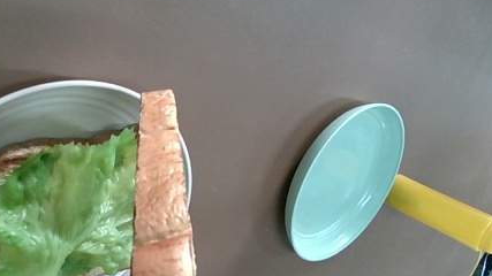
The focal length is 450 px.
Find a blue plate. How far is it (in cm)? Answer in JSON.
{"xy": [347, 170], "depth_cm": 53.1}
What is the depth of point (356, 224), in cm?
57.0
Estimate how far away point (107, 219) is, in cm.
28.6
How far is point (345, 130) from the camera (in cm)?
48.2
